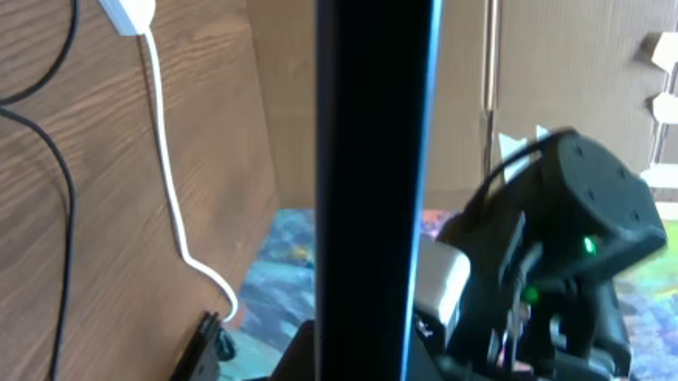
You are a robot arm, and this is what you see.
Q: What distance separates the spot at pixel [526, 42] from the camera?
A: 87.9 centimetres.
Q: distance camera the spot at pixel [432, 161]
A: 101.7 centimetres.
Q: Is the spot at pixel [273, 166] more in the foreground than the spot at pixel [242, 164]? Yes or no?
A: No.
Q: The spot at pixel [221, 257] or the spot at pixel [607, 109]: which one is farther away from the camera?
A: The spot at pixel [607, 109].
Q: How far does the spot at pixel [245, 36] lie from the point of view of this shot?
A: 90.5 centimetres.
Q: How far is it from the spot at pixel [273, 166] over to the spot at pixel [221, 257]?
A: 32.4 centimetres.
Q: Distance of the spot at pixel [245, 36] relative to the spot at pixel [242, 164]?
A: 23.7 centimetres.
